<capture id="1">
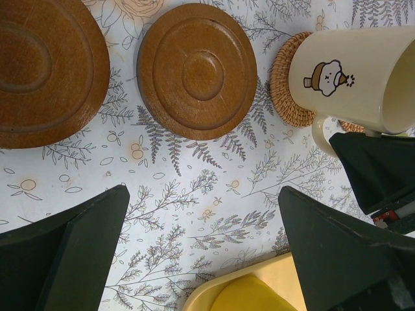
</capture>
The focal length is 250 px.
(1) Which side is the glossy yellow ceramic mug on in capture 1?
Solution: right
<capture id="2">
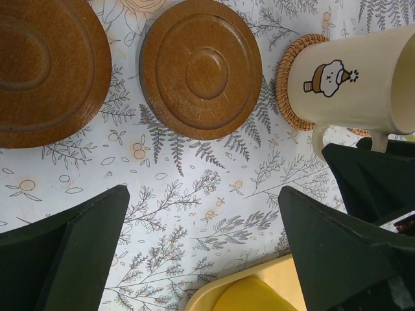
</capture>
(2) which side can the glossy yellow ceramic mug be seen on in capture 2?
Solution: right
